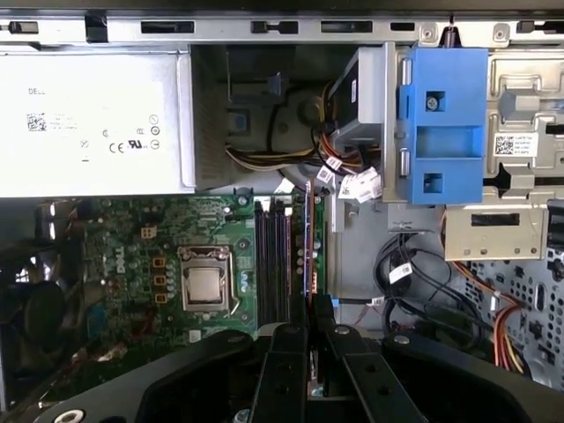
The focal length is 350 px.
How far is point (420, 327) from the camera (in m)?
0.350
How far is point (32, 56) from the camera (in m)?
0.185
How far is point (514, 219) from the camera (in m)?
0.200
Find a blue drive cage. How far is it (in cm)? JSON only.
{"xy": [441, 106], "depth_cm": 18.5}
